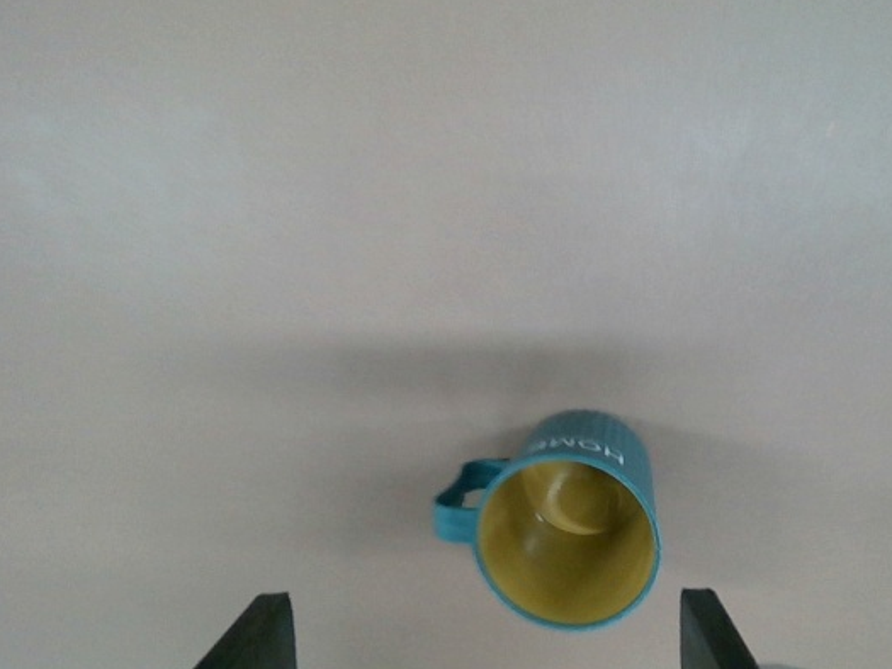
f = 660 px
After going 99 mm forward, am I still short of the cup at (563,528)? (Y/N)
Y.
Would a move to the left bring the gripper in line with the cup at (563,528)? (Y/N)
N.
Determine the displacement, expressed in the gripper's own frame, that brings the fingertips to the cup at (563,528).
Right: 31 mm, then down: 56 mm, then forward: 198 mm.
